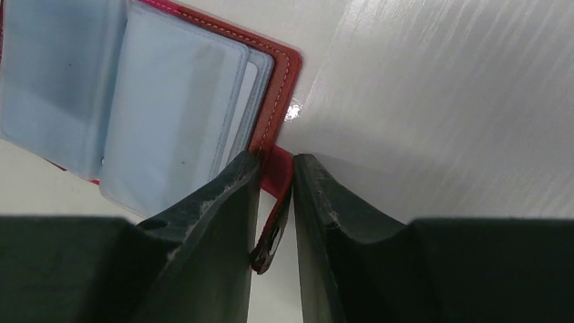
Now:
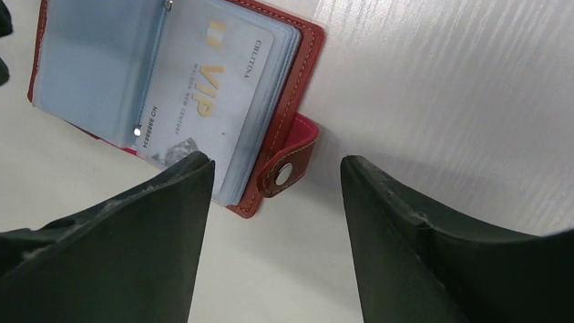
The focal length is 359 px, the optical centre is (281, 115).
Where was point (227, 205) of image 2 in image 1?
hidden
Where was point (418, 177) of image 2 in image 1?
hidden
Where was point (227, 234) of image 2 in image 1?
hidden
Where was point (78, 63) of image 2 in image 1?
[38, 90]
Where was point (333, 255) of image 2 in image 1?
hidden
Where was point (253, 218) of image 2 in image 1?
hidden
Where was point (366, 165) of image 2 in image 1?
on the gripper
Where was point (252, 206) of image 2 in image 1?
hidden
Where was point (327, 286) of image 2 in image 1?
out of view
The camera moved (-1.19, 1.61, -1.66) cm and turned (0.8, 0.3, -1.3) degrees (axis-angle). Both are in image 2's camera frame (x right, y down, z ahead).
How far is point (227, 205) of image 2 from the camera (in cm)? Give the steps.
Same point in image 1: hidden, so can't triangulate
Estimated depth: about 18.9 cm
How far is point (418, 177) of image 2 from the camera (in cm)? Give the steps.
Same point in image 1: hidden, so can't triangulate
Estimated depth: about 15.9 cm
